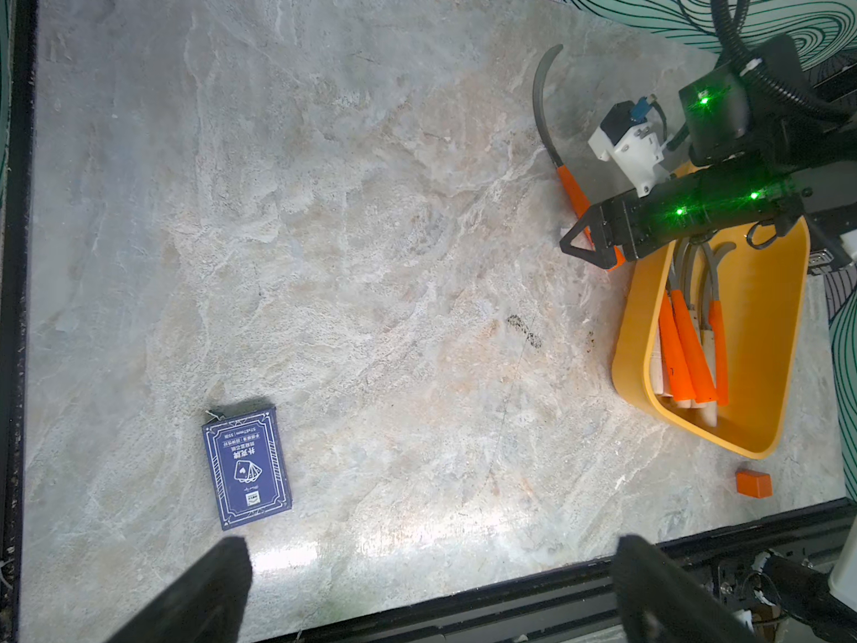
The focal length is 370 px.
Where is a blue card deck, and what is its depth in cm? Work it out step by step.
Position in the image: (243, 445)
Edge pixels: (238, 417), (258, 518)
Span in the image = sqrt((258 - 238)^2 + (518 - 417)^2) = 103 px
True span: about 8.9 cm
Depth = focal length * true span / span in the image = 370 * 8.9 / 103 = 32.0 cm
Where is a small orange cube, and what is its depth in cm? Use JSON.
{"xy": [752, 482], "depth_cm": 54.4}
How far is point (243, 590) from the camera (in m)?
0.092
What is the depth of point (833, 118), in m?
0.268
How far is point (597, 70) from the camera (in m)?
0.534
